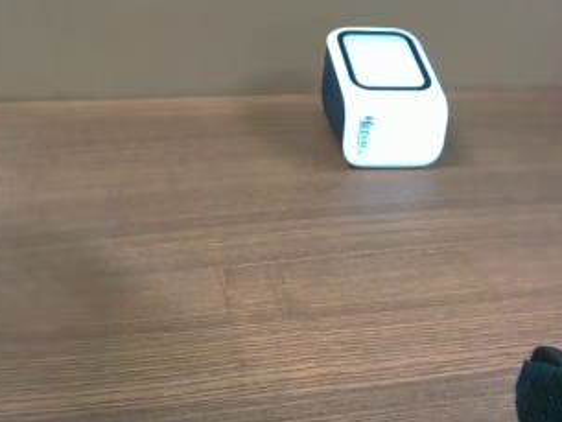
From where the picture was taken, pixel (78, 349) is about 328 mm away.
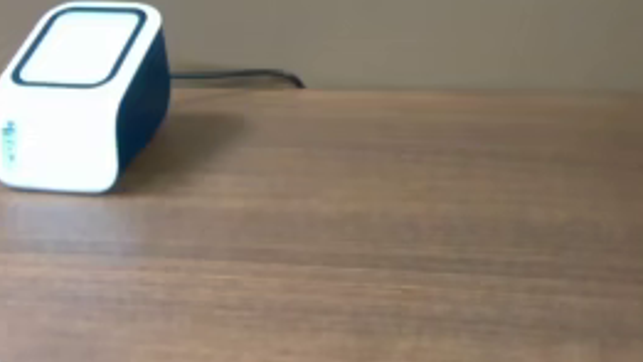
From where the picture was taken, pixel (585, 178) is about 493 mm away.
